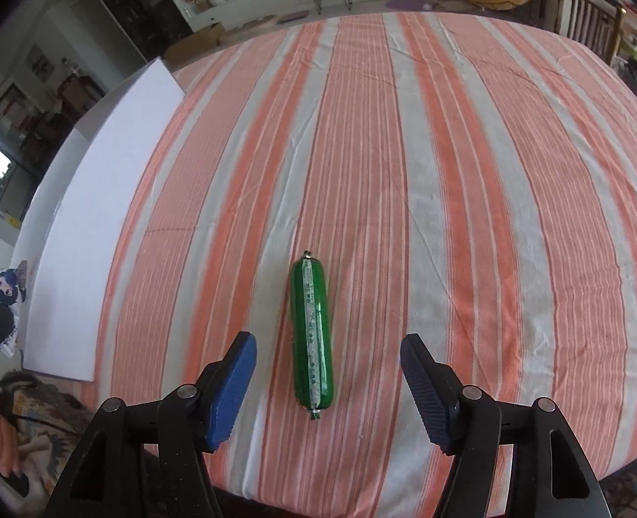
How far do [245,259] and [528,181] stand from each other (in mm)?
255

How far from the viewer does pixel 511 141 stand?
0.198 m

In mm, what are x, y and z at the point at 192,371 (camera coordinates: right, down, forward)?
(-104, 92, 195)

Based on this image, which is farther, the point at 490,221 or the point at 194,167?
the point at 194,167

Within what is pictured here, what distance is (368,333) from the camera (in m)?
0.173

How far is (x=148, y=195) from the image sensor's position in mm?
311

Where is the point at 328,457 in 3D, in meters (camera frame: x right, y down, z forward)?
(0.006, 0.129, 0.145)

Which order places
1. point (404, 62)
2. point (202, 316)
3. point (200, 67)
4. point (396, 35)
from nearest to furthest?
point (202, 316)
point (404, 62)
point (396, 35)
point (200, 67)

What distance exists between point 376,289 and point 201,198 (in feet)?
0.676

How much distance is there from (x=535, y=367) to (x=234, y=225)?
0.268 metres

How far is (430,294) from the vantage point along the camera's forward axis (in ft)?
0.562

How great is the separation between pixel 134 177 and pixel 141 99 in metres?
0.137

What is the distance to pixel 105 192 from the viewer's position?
27.2cm

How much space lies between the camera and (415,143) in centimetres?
22.3

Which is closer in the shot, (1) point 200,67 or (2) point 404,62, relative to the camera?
(2) point 404,62

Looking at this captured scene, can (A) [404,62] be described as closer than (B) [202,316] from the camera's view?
No

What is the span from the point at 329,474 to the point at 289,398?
0.200ft

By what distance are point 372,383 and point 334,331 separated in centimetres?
4.3

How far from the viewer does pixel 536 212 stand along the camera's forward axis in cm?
16.8

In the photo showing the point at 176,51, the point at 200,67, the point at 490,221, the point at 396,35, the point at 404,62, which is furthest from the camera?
the point at 176,51

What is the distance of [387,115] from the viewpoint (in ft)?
0.810

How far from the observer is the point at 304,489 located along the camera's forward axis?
0.138 meters

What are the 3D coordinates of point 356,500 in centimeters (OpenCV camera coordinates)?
(2.4, 15.9, 12.7)
